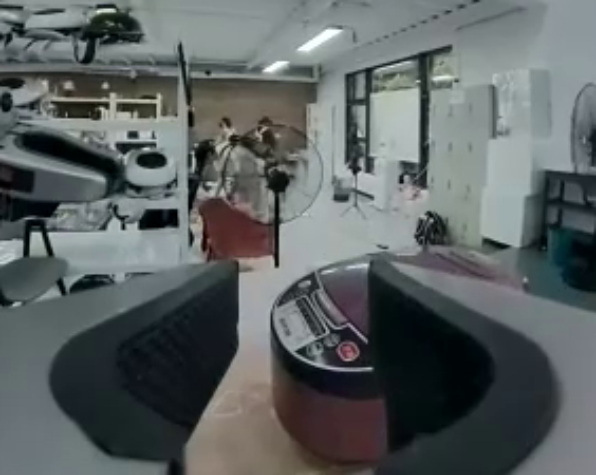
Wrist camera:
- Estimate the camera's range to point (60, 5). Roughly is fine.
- approx. 258cm
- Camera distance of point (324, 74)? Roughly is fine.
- approx. 522cm
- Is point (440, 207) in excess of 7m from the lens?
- no
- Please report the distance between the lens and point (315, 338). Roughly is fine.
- approx. 37cm
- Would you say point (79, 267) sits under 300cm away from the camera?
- yes
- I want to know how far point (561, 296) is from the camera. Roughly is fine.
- approx. 197cm
